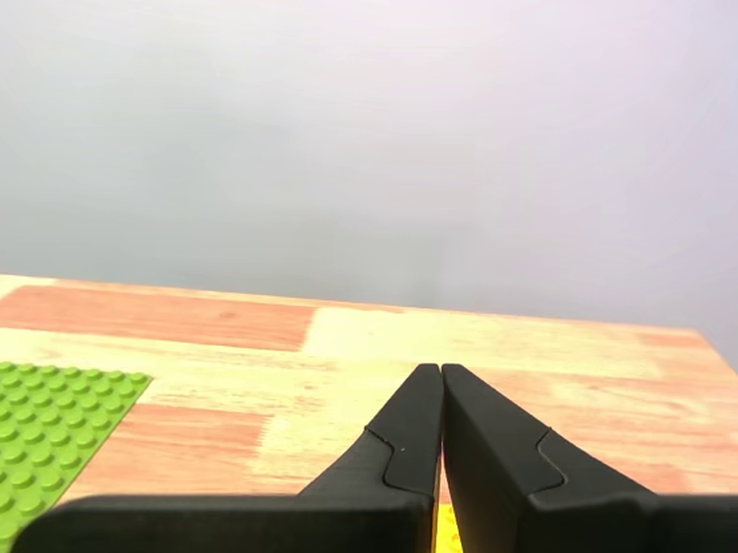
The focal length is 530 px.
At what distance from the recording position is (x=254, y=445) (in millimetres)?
332

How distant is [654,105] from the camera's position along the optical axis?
0.868 meters

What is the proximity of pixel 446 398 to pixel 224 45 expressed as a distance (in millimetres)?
965

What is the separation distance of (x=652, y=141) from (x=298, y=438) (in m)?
0.844

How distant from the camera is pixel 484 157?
943mm

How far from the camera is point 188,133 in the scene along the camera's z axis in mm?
990

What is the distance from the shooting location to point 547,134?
912 millimetres

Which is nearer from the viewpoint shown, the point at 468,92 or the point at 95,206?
the point at 468,92

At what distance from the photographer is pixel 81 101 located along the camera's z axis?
0.988m

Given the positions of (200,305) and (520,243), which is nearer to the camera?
(200,305)

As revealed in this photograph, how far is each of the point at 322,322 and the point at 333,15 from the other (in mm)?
622

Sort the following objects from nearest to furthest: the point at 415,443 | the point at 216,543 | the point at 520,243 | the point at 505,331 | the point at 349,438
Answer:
the point at 216,543
the point at 415,443
the point at 349,438
the point at 505,331
the point at 520,243

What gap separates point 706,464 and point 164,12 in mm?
989

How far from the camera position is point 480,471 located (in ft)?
0.242

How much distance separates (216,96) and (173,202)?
0.229 meters

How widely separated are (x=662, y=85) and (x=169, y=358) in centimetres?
87.0

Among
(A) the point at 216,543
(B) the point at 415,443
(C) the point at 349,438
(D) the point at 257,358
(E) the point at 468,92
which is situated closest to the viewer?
(A) the point at 216,543

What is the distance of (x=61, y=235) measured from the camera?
3.636ft

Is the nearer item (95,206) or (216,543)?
(216,543)

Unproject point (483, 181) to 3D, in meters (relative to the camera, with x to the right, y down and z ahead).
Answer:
(0.211, -0.175, 0.962)

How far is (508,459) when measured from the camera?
0.065 m

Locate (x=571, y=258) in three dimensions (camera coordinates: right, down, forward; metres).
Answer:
(0.393, -0.035, 1.001)

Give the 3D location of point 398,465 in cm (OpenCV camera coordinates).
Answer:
(0.4, 2.3, 6.3)
